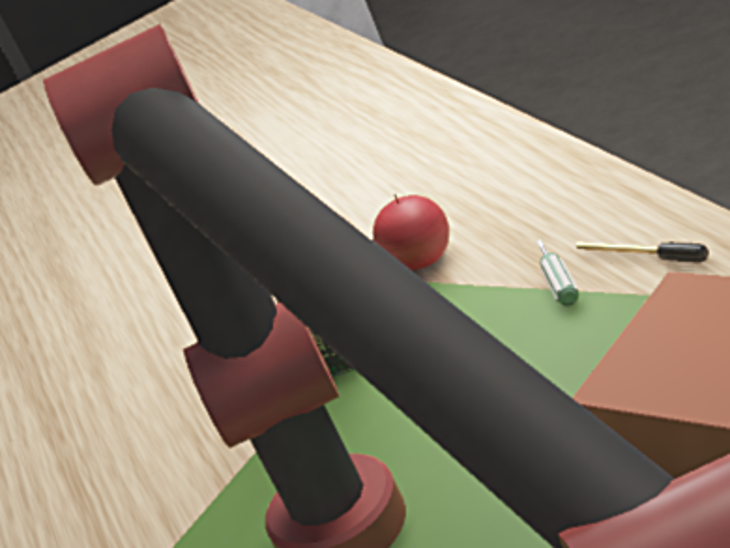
1. Does the screwdriver at (558, 277) sit beyond the 300cm mark from the camera? (Y/N)
N.
2. What's the 3D distance the screwdriver at (558, 277) to the spot at pixel (659, 255)? Answer in a sentence.
Going straight from the screwdriver at (558, 277) to the spot at pixel (659, 255) covers 8cm.
3. nearer the camera? the spot at pixel (313, 313) or the box at (715, 369)
Answer in a sentence.
Of the box at (715, 369) and the spot at pixel (313, 313), the one nearer the lens is the spot at pixel (313, 313).
4. What's the distance from my viewpoint to the spot at pixel (249, 539)? Answer in a sentence.
The z-distance from the camera to the spot at pixel (249, 539) is 101cm.
